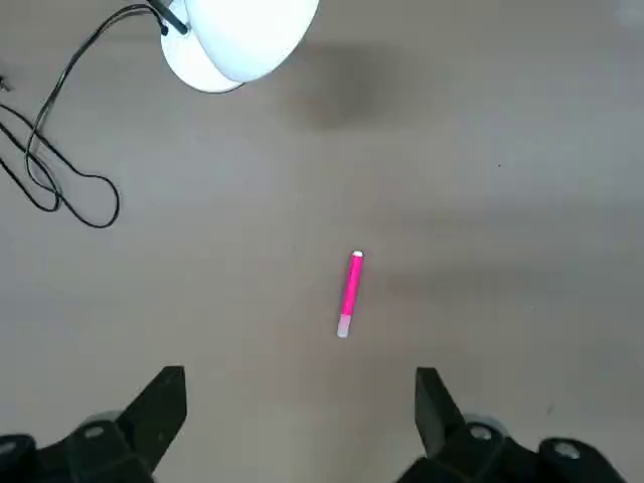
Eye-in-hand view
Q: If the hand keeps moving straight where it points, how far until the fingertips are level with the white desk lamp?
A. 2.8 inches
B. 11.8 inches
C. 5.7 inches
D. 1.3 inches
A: C
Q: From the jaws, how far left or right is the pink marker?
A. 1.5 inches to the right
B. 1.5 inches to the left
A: A
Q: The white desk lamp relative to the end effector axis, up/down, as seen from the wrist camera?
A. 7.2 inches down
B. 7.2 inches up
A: B
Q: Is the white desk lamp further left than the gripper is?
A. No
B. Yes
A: B
